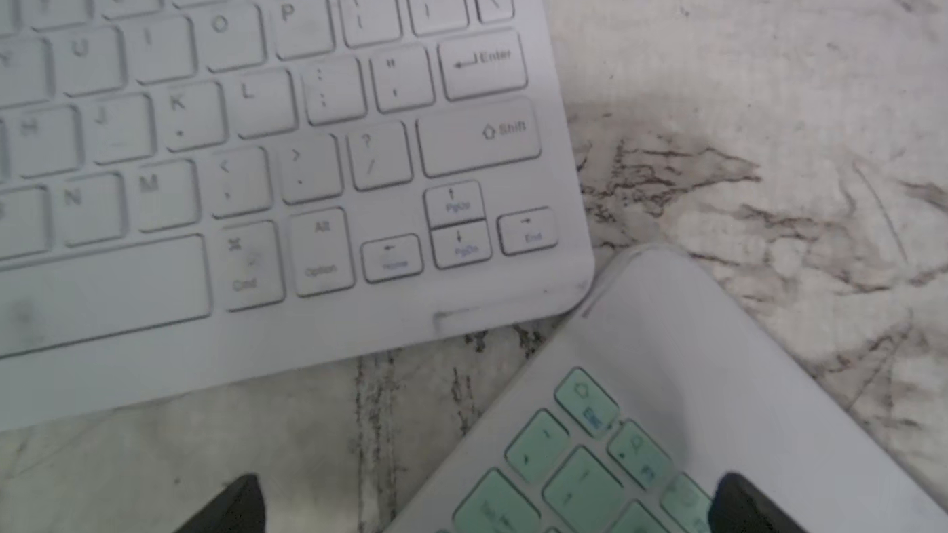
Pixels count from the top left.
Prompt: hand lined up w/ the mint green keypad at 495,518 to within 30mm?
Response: yes

